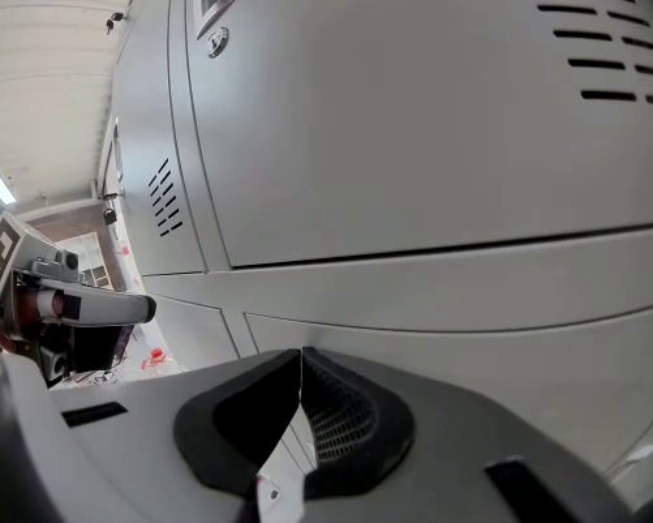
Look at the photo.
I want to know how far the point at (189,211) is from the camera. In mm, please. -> The point at (189,211) sits about 124 mm away.
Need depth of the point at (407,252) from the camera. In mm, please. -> It's 70 mm away.
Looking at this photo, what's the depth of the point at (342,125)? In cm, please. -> Its depth is about 6.4 cm.
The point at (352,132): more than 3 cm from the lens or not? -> yep
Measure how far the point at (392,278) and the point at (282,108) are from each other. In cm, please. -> ~8.5 cm
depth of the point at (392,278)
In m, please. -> It's 0.074 m away.
